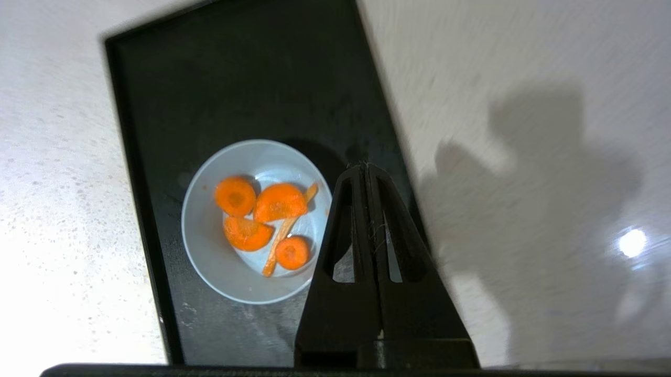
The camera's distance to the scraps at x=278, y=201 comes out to 28.2 centimeters.
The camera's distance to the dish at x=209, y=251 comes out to 27.0 centimeters.
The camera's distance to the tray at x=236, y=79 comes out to 31.6 centimeters.
